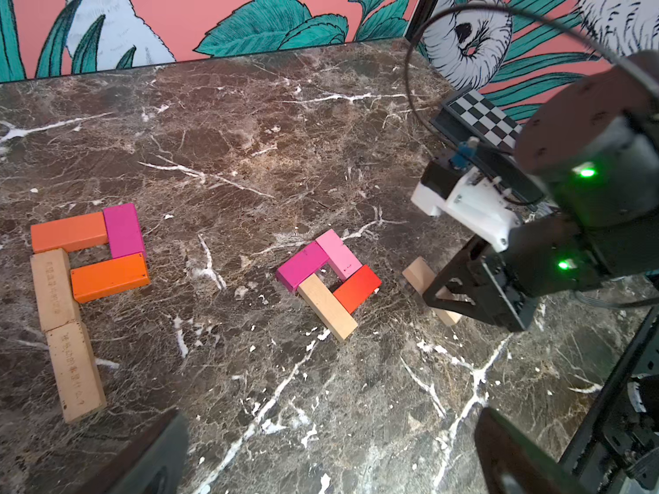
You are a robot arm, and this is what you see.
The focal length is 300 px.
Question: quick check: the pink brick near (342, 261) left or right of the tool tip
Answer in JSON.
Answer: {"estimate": "right"}

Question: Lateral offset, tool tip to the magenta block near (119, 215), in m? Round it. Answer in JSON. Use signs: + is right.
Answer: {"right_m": -0.22}

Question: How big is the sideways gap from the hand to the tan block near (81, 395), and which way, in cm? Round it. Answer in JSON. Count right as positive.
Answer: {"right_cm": -20}

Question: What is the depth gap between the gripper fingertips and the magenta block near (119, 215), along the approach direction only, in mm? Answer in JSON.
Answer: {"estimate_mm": 239}

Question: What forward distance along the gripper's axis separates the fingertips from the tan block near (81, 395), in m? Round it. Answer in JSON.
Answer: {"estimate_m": 0.10}

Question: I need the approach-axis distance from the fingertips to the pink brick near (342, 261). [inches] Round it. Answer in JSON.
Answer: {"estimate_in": 10}

